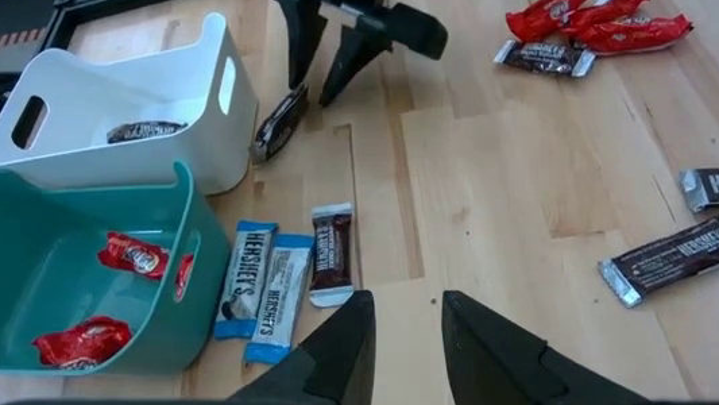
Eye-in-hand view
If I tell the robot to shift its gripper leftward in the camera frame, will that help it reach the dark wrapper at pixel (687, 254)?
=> no
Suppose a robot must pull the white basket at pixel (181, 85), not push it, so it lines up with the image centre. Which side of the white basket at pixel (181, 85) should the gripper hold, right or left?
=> right
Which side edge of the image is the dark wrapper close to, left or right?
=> right
